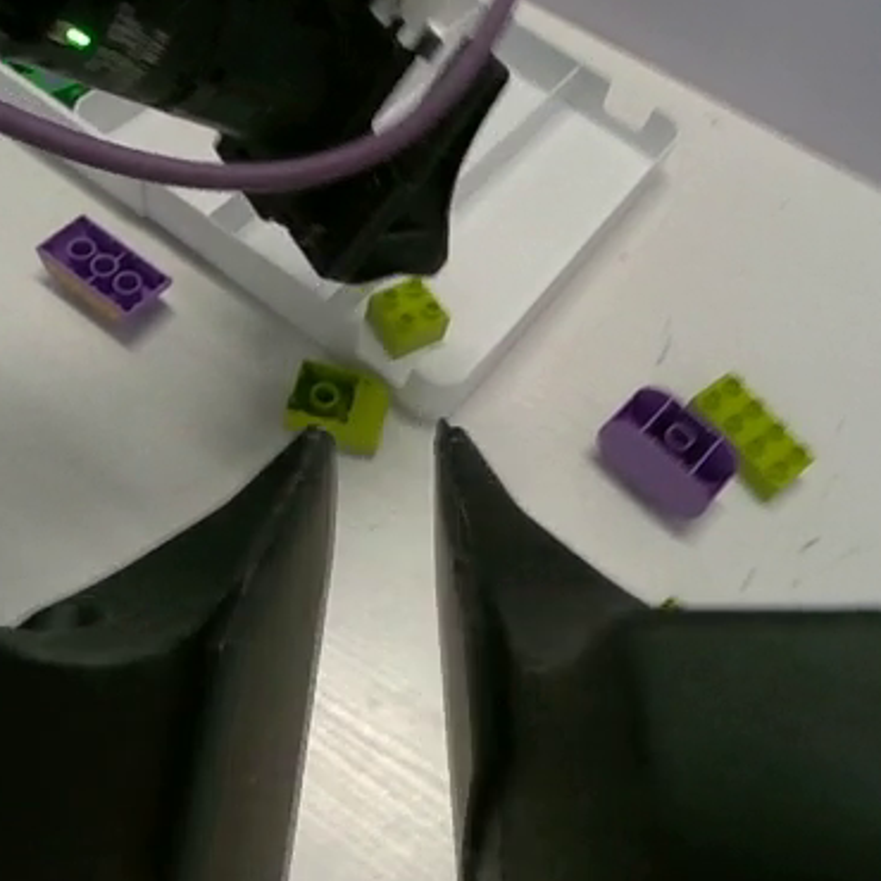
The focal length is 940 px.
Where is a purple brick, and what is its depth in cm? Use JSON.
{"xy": [655, 444], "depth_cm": 44.4}
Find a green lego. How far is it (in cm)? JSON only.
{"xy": [772, 460], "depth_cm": 47.7}
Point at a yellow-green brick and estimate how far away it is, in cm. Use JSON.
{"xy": [408, 320], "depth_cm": 48.4}
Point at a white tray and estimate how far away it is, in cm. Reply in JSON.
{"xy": [555, 170], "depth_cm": 59.1}
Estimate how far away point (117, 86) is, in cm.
27.9
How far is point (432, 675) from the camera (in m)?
0.408
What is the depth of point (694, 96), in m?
0.661
